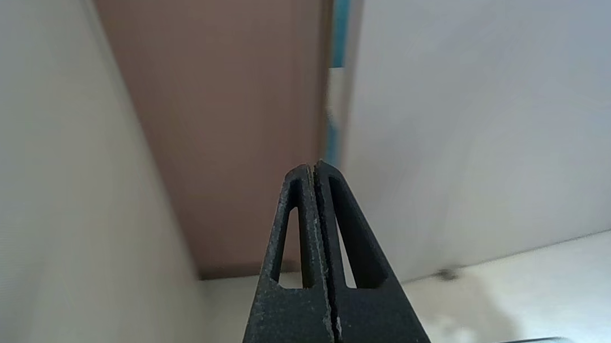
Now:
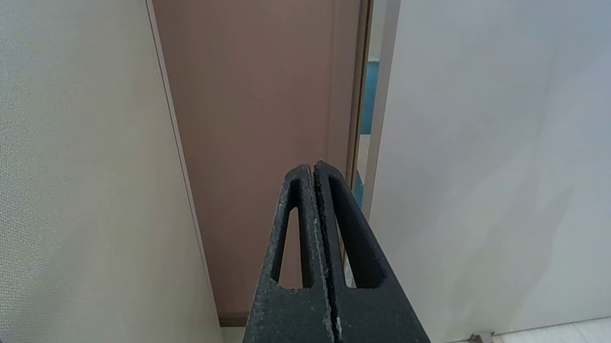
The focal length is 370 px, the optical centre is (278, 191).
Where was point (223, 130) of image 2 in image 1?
[179, 88]
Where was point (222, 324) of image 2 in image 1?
[201, 278]
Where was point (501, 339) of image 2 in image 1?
[466, 270]
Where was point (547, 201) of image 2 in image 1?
[516, 144]
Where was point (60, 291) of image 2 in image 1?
[7, 329]
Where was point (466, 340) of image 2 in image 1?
[433, 274]
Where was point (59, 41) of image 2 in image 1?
out of view
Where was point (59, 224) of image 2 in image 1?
out of view
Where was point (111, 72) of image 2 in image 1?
[27, 54]
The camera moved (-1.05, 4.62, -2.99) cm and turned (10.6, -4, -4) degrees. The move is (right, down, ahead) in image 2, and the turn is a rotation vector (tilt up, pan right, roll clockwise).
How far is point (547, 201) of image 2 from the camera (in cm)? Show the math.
Same point in image 1: (516, 144)
Lens distortion: small
Without the rotation = (516, 144) rotated by (-10.6, 4, 4) degrees = (554, 231)
Shift in y = 231 - 201 = 30 px
Pixels from centre = 231 - 191 = 40 px
Depth = (focal length · move down - pixels from centre · move ahead) / shift = (370 · 4.62 - 40 · (-2.99)) / 30 = (1709.4 - (-119.6)) / 30 = 1829 / 30 = 61.0 cm
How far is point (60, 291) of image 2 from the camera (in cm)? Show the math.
Same point in image 1: (7, 329)
Lens distortion: small
Without the rotation = (7, 329) rotated by (-10.6, 4, 4) degrees = (13, 384)
Shift in y = 384 - 291 = 93 px
Pixels from centre = 384 - 191 = 193 px
Depth = (focal length · move down - pixels from centre · move ahead) / shift = (370 · 4.62 - 193 · (-2.99)) / 93 = (1709.4 - (-577.07)) / 93 = 2286.47 / 93 = 24.6 cm
